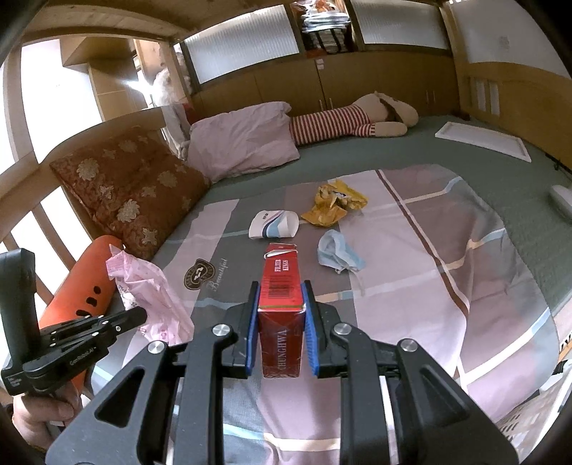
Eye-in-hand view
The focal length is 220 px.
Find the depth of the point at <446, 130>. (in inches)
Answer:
30.8 inches
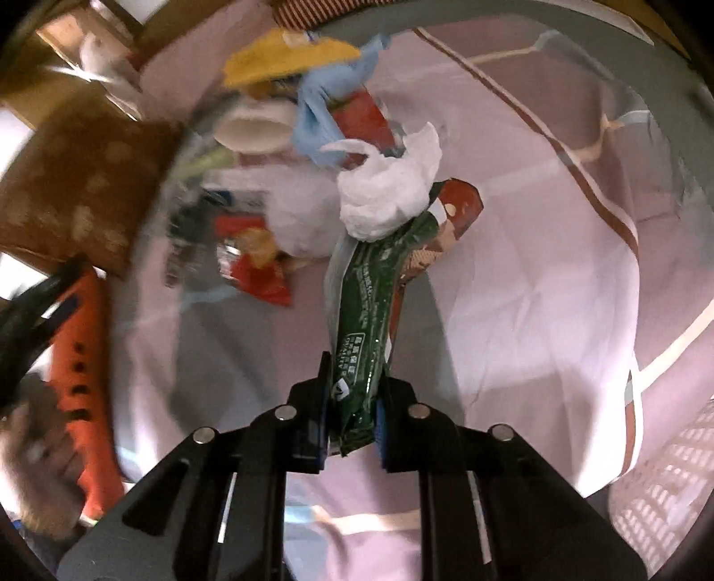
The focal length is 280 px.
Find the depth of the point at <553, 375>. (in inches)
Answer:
4.9 inches
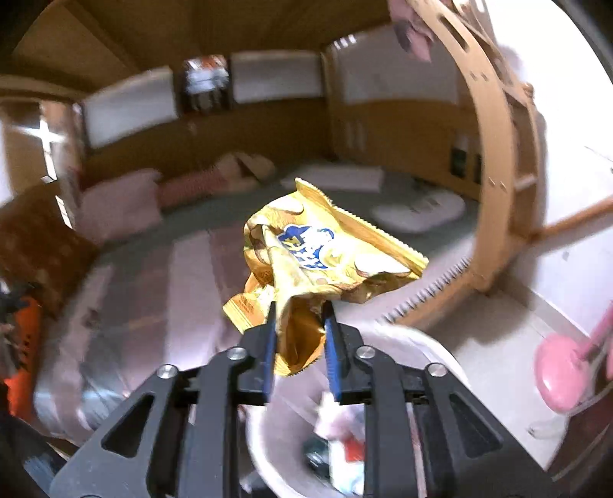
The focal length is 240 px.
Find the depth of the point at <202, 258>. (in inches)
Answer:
27.1 inches
